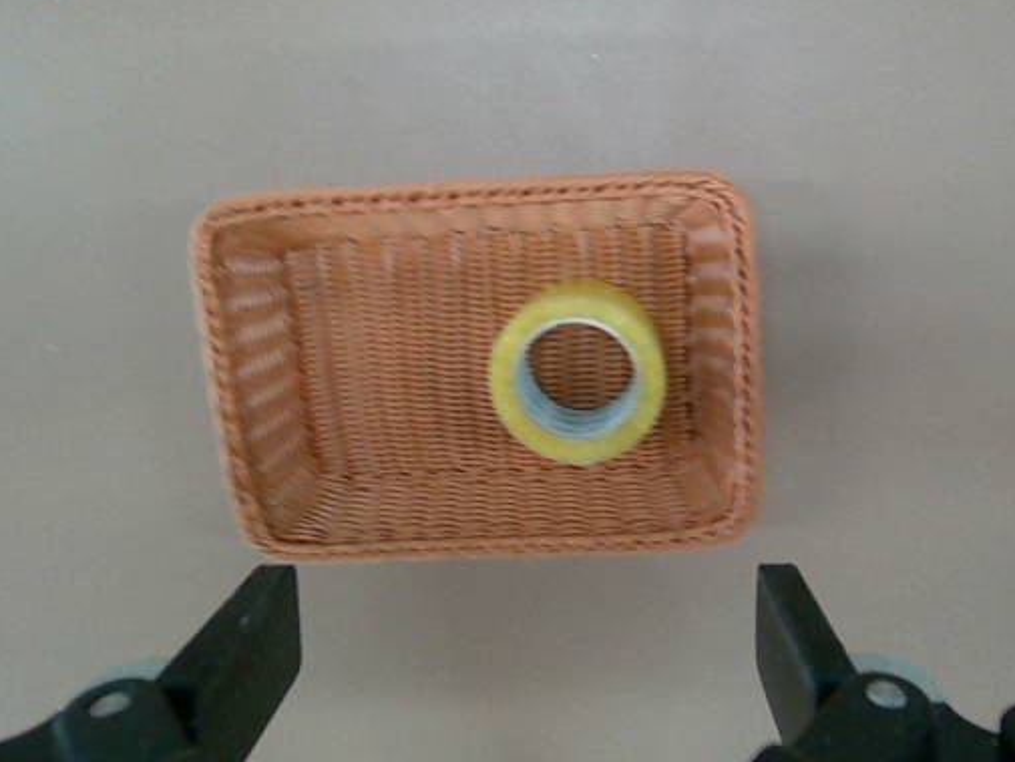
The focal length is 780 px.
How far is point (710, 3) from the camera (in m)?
0.50
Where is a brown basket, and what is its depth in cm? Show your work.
Position in the image: (356, 308)
Endpoints: (211, 384), (759, 357)
Apparent span = √((759 − 211)² + (384 − 357)²) = 549 px
Actual span ≈ 34.5 cm
Distance from the camera = focal length × actual span ÷ apparent span = 780 × 34.5 ÷ 549 = 49.0 cm
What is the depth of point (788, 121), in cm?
51.8
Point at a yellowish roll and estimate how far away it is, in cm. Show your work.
Position in the image: (565, 435)
Endpoints: (544, 292), (610, 456)
Apparent span = √((610 − 544)² + (456 − 292)²) = 177 px
Actual span ≈ 11.4 cm
Distance from the camera = focal length × actual span ÷ apparent span = 780 × 11.4 ÷ 177 = 50.2 cm
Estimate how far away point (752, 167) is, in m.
0.52
